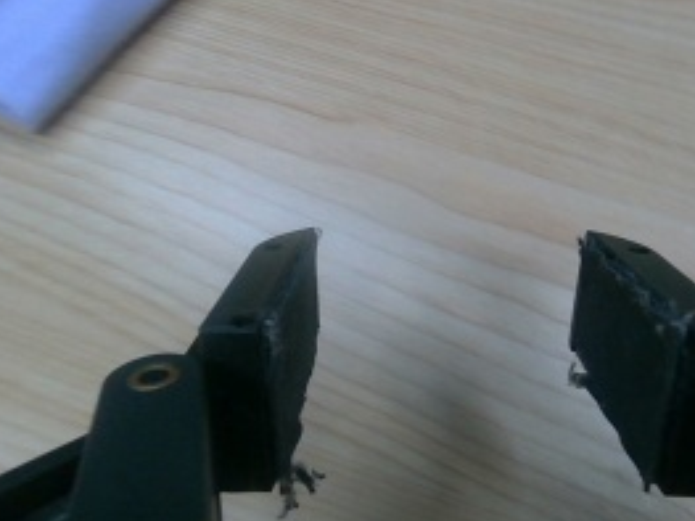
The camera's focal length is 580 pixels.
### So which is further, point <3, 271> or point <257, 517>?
point <3, 271>

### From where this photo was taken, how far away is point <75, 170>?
~6.7 in

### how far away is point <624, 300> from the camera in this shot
~3.2 in

